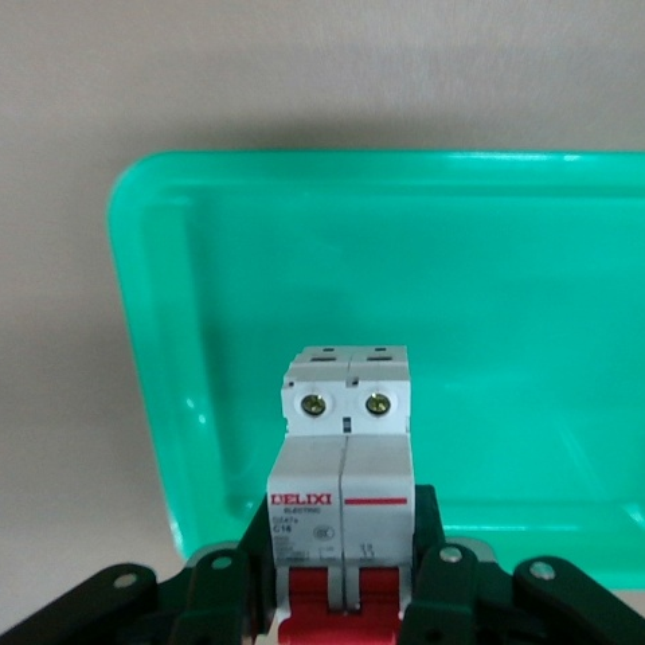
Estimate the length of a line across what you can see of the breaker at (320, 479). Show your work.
Actual span ≈ 3.6 cm
Opposite edges: (269, 479), (414, 479)
Span in the image = 414 − 269 = 145 px
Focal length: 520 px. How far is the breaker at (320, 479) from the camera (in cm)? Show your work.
Depth = focal length × actual span / span in the image = 520 × 3.6 / 145 = 12.9 cm
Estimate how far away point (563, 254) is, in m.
0.264
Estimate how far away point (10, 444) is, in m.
0.321
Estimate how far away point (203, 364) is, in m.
0.290
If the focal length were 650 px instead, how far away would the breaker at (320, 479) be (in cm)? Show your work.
Depth = focal length × actual span / span in the image = 650 × 3.6 / 145 = 16.1 cm
